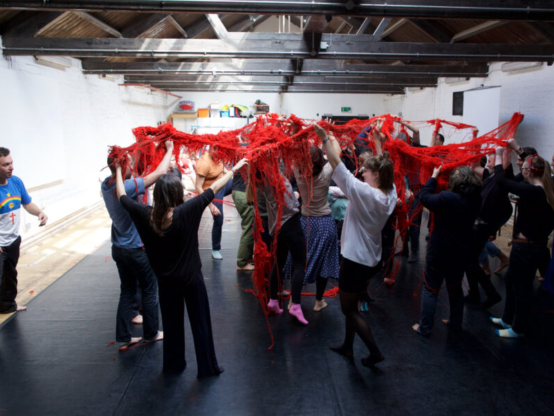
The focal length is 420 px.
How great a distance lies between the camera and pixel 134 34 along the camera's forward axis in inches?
311

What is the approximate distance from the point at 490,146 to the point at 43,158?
603 centimetres

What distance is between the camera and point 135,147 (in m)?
2.84

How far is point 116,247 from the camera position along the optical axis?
9.73ft

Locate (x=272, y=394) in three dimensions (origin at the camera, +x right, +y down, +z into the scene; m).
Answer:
(-0.02, 1.16, 2.61)

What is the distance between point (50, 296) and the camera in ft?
13.9

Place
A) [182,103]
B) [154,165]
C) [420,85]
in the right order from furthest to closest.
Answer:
[182,103] → [420,85] → [154,165]

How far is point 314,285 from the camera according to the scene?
4.38 meters

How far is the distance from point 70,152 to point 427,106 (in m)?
9.26

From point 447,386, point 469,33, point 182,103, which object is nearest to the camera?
point 447,386

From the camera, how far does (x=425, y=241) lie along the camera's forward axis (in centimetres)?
609

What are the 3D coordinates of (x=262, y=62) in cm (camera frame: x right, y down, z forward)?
(-27, -279, 820)

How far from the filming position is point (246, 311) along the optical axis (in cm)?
378

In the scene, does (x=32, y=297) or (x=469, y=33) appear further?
(x=469, y=33)

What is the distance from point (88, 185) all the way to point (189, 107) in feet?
28.0

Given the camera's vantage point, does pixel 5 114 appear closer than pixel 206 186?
No

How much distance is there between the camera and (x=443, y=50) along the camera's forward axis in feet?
20.0

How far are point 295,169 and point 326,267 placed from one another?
2.96 ft

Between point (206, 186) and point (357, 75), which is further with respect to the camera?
point (357, 75)

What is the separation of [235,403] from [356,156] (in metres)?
2.79

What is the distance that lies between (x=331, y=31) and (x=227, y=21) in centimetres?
381

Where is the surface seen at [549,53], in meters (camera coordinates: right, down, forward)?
(3.70, -2.09, 5.63)

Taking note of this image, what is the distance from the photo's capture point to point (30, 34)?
215 inches
